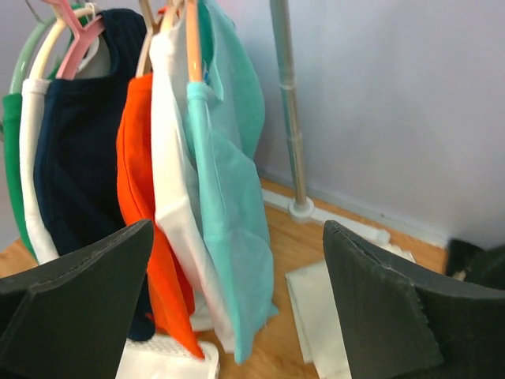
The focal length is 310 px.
Prompt: aim check on the teal cloth near (223, 122), tolerance 4 centimetres
Response: No.

Prompt: Figure out the distance from the fingertips to the t-shirt near (170, 292). (Unit: centimetres)
Response: Approx. 16.7 centimetres.

Prompt: After a 16 centimetres push forward along its pointing axis, is the end effector still shy of the white shirt near (177, 217)?
Response: No.

Prompt: 8 centimetres forward along the gripper axis — would that still leave it short of the teal cloth near (223, 122)?
Response: Yes.

Prompt: Is the white shirt near (177, 217) sitting left or right of the fingertips?
Response: Left.

